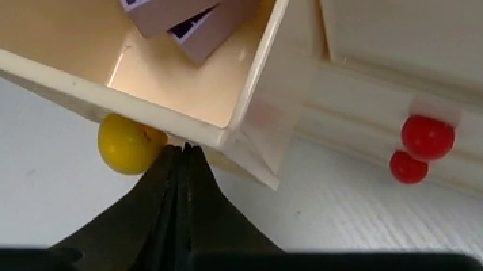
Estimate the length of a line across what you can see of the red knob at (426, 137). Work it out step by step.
True size ≈ 1.9 cm
Edge pixels: (401, 131), (452, 145)
Size in the image = sqrt((452 - 401)^2 + (145 - 131)^2) = 53 px
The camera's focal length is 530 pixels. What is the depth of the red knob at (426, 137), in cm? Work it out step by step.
Distance from the camera = focal length * true size / size in the image = 530 * 1.9 / 53 = 19.0 cm
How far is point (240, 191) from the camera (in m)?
0.335
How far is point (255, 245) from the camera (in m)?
0.083
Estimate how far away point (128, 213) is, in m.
0.096
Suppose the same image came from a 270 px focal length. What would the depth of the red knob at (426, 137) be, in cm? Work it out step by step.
Distance from the camera = focal length * true size / size in the image = 270 * 1.9 / 53 = 9.7 cm
